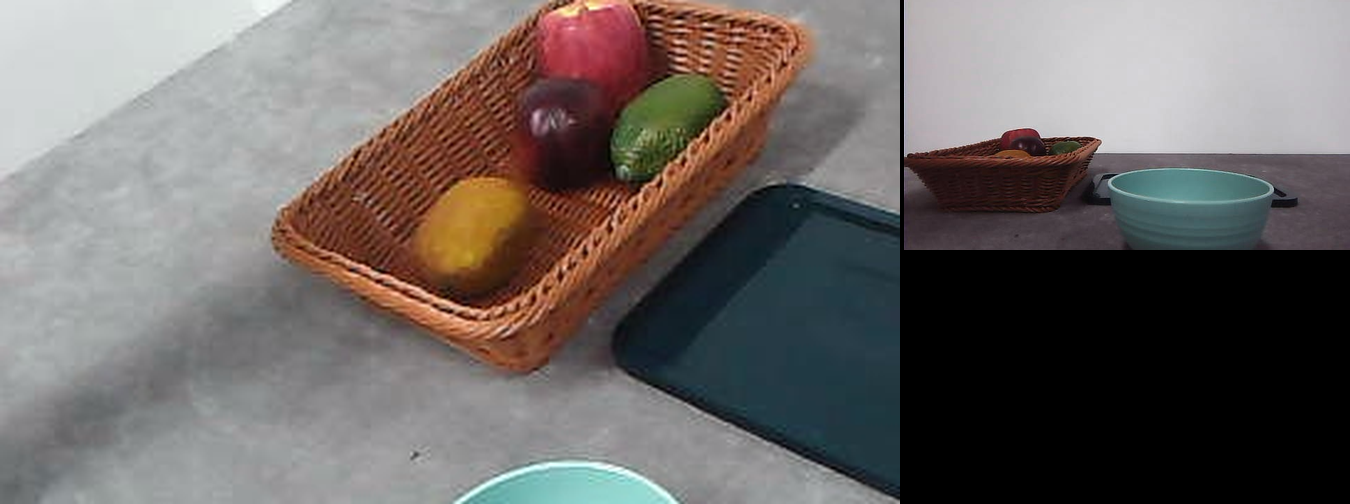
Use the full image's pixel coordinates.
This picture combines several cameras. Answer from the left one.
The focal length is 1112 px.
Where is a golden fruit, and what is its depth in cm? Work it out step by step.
Location: (470, 236)
Edges: (414, 238), (530, 238)
Span in pixels = 530 - 414 = 116 px
True span ≈ 6.1 cm
Depth = focal length * true span / span in pixels = 1112 * 6.1 / 116 = 58.5 cm
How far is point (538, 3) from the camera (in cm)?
86.0
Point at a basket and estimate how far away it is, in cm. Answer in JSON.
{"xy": [379, 236], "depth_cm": 65.4}
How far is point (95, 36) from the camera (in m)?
1.40
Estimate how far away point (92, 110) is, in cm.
143.5
